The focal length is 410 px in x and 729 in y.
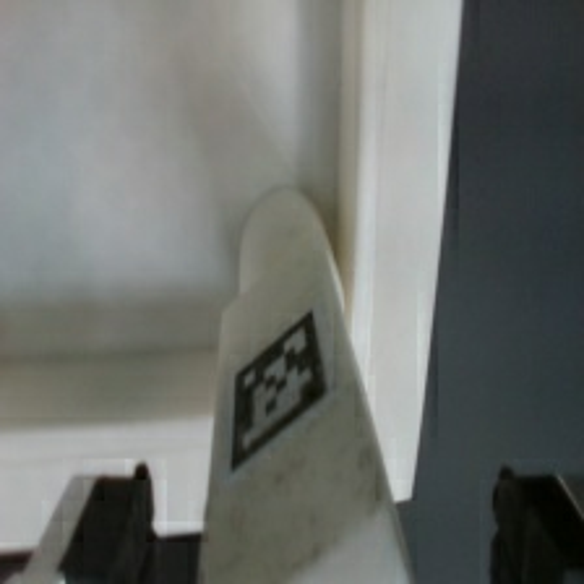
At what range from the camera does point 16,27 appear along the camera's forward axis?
12.2cm

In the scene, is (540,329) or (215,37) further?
(540,329)

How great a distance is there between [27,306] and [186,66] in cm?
7.4

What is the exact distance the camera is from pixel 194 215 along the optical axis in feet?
0.47

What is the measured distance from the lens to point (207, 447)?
0.13 meters

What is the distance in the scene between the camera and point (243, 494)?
0.07 meters

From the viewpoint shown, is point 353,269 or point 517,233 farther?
point 517,233

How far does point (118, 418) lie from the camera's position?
13.1 cm

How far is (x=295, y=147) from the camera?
14.1 cm

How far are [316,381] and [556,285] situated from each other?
5.36 inches

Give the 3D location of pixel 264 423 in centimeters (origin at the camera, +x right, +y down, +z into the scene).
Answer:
(-0.6, 1.5, 8.2)

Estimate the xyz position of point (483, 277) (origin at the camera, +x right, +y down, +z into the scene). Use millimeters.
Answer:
(75, -2, 165)

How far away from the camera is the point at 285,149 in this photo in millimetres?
141

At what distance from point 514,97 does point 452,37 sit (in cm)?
5.3

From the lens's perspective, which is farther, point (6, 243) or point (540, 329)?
point (540, 329)

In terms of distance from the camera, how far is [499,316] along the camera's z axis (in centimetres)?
17.0

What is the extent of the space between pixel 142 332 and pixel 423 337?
9.9 cm

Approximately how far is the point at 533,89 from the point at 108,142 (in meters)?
0.15

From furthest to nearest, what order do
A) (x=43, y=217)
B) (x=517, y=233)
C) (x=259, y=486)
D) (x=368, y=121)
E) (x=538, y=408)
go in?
(x=538, y=408), (x=517, y=233), (x=43, y=217), (x=368, y=121), (x=259, y=486)

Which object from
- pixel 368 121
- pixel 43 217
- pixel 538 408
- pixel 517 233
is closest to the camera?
pixel 368 121

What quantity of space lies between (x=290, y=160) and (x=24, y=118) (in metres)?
0.08

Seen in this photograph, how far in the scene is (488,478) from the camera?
0.19 m

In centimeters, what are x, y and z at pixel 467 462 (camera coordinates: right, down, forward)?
(7.8, 4.5, 18.7)
